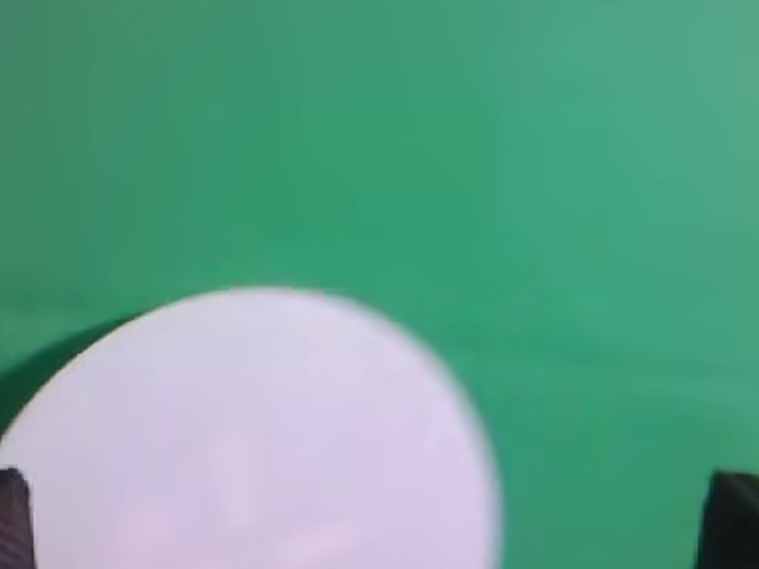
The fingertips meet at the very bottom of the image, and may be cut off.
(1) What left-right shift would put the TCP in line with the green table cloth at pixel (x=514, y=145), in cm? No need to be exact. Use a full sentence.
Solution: Measured left/right from the fingertips, the green table cloth at pixel (x=514, y=145) sits 4 cm to the right.
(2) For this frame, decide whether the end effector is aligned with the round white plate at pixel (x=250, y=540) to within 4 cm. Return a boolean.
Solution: False
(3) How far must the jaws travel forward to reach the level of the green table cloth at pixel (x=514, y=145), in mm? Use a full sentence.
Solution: Along the gripper's pointing direction, the green table cloth at pixel (x=514, y=145) lies ahead of the fingertips by 130 mm.
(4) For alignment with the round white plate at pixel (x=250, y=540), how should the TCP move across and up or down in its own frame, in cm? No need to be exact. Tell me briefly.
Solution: Go 3 cm to the left and 6 cm down.
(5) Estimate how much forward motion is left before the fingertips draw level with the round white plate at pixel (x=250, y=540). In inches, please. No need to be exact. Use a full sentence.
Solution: Along the tool axis, the round white plate at pixel (x=250, y=540) sits beyond the tool tip by 3 in.
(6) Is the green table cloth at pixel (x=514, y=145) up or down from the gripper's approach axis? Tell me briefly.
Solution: Move the gripper up.
